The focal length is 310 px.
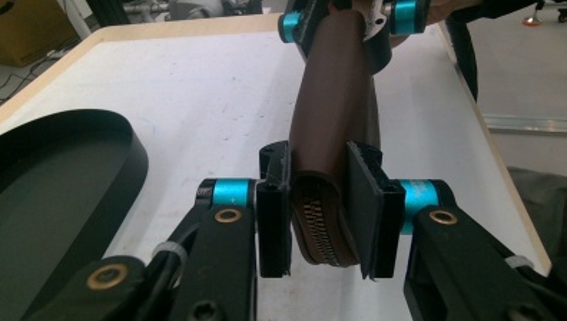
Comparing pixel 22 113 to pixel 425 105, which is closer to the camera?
pixel 425 105

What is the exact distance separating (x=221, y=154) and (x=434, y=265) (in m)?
0.235

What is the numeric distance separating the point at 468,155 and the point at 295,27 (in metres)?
0.171

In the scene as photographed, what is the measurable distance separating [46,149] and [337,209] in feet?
1.093

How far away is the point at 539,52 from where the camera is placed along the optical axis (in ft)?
4.658

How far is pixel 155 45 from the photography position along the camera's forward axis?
0.464 metres

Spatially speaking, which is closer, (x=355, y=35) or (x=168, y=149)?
(x=355, y=35)

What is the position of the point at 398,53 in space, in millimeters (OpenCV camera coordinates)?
(134, -124, 359)

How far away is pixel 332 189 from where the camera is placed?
9.5cm

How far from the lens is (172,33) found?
20.07 inches

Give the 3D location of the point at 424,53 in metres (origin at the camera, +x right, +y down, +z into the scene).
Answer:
(0.162, -0.122, 0.352)

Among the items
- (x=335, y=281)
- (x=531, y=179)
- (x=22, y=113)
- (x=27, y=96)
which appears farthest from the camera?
(x=27, y=96)

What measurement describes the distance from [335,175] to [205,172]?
18.8 cm

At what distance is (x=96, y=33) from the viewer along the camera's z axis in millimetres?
578

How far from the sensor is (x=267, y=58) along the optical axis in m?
0.390

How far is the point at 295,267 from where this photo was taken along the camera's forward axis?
7.69 inches

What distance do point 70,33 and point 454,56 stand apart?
261.1cm

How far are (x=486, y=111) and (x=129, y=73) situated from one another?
1262 mm

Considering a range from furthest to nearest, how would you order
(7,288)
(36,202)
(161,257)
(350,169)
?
1. (36,202)
2. (7,288)
3. (350,169)
4. (161,257)

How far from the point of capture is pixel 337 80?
0.118 m

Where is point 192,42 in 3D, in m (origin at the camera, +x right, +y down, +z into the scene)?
(-0.131, -0.170, 0.452)

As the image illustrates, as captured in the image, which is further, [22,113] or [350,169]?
[22,113]

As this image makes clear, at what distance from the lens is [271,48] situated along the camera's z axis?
0.409m
